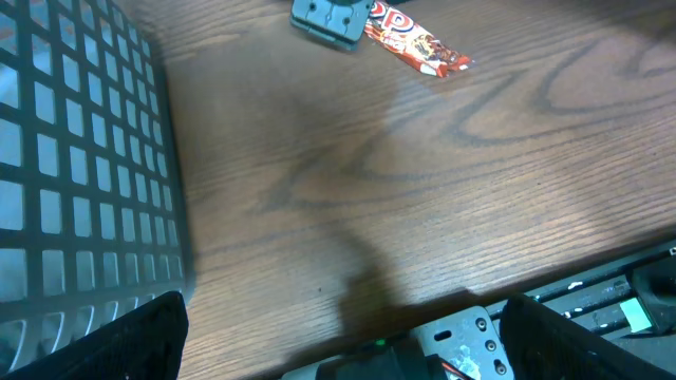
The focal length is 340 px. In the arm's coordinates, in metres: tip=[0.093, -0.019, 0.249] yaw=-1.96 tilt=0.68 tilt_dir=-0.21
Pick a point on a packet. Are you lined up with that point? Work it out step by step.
Packet: pixel (416, 48)
Spot straight below the gripper: (373, 277)
Gap right in the image ≈ 0.051 m
Gap up in the image ≈ 0.254 m
Image right, in the arm's axes = (cos(yaw), sin(yaw)) = (cos(-1.96), sin(-1.96)) = (-0.379, -0.925)
Image up, in the arm's axes = (-sin(yaw), cos(yaw)) = (0.925, -0.379)
Move = gap right × image right + gap up × image up = 0.051 × (-0.379, -0.925) + 0.254 × (0.925, -0.379) = (0.216, -0.143) m
Goal = tip + move = (0.093, -0.019) + (0.216, -0.143) = (0.309, -0.162) m
Distance to move = √(0.216² + (-0.143)²) = 0.259 m
Lined up (within 0.02 m)? 0.259 ≥ 0.02, so no
